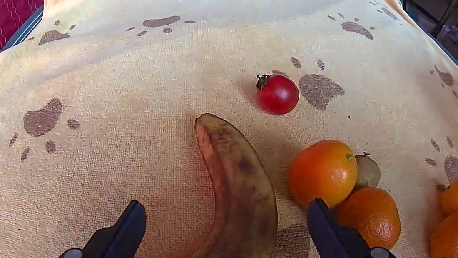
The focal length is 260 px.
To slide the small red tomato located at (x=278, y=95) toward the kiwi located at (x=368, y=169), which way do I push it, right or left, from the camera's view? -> Right
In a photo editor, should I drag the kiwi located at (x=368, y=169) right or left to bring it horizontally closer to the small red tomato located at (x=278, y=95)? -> Left
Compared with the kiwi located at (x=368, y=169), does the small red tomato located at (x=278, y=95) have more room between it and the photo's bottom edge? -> Yes
